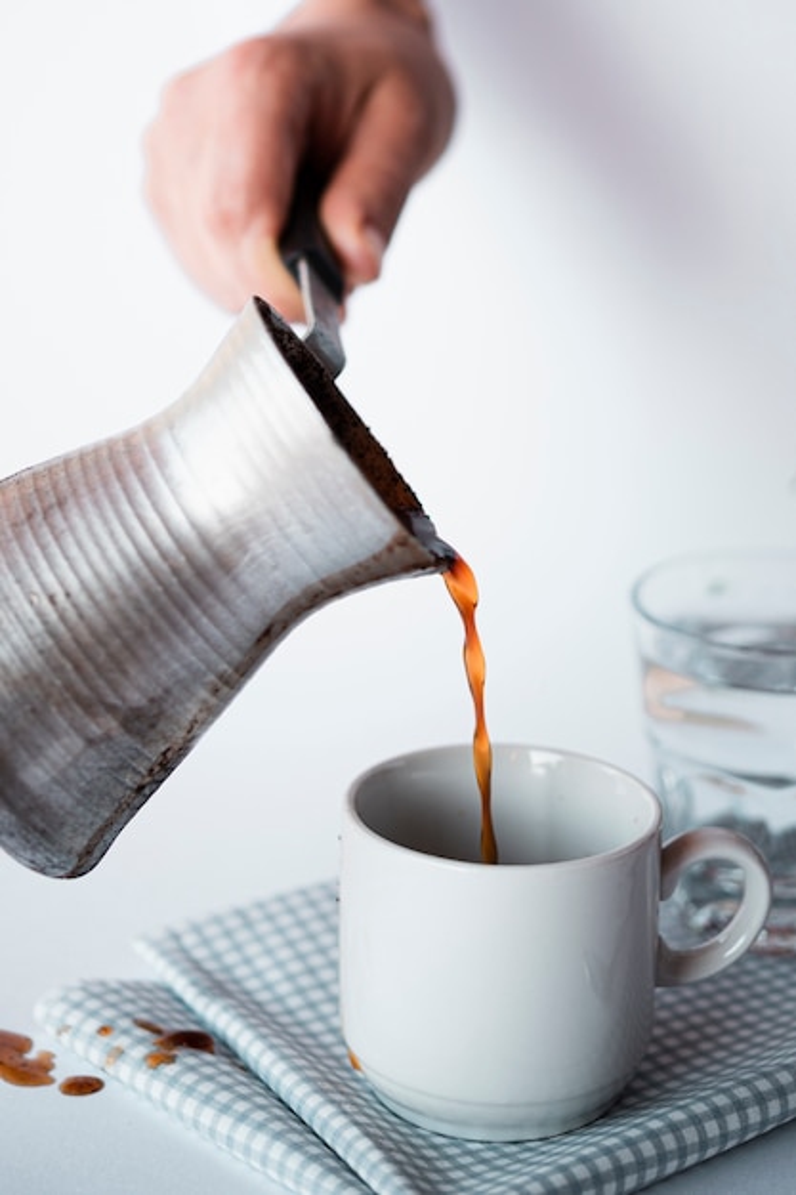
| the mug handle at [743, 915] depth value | 0.621 m. |
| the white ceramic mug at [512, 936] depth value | 0.577 m. |
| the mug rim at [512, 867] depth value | 0.572 m. |
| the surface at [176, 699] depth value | 0.535 m. |
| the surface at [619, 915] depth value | 0.586 m. |
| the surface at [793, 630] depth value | 0.770 m. |
